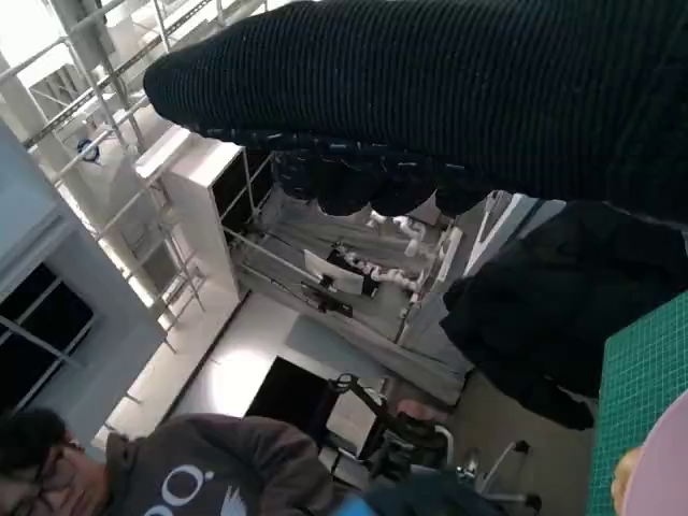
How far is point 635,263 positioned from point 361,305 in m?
4.009

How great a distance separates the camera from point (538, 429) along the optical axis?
2.677 metres

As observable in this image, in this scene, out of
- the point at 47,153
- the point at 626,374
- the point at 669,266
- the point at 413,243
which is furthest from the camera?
the point at 413,243

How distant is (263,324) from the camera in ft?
16.711

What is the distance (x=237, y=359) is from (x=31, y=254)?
303.8 centimetres

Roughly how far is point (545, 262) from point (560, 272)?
0.047 metres

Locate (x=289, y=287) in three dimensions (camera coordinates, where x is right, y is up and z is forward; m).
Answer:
(-0.628, -0.363, 5.123)

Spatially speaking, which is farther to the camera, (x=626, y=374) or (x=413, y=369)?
(x=413, y=369)

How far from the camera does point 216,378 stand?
4.774 metres

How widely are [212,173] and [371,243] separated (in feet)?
7.699

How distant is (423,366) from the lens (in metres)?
4.822

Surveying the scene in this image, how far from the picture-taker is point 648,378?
0.465 meters

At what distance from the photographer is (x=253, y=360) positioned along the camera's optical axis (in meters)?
4.893

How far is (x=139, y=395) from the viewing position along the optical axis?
4619 millimetres

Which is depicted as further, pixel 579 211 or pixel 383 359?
pixel 383 359

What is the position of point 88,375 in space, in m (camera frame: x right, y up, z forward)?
(-1.911, -0.894, 3.234)

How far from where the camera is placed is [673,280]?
3.952 feet
